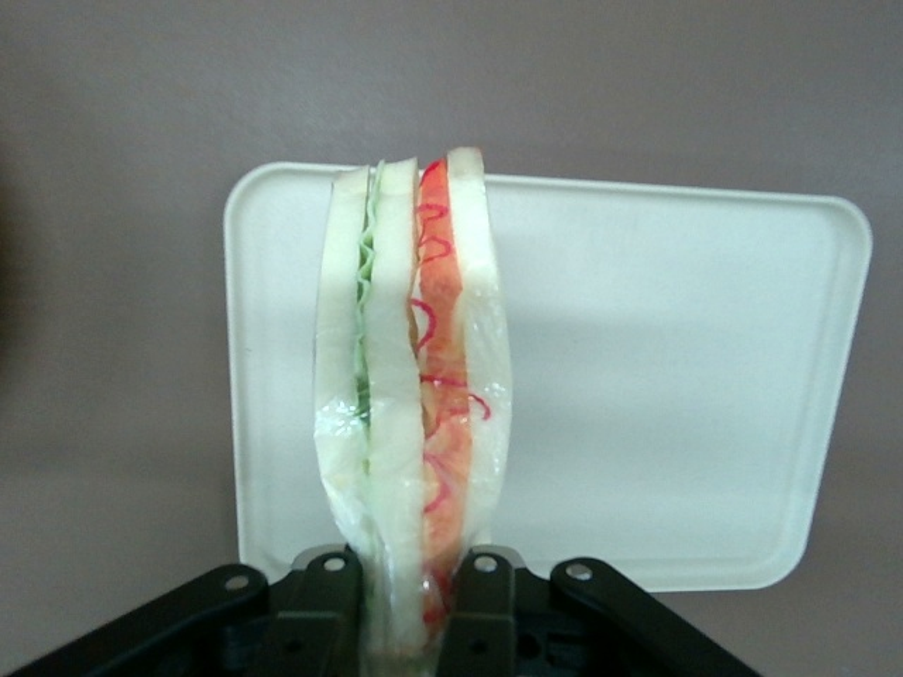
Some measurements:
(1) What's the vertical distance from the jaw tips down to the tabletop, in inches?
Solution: 6.8
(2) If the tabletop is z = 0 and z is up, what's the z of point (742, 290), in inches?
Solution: 0.0
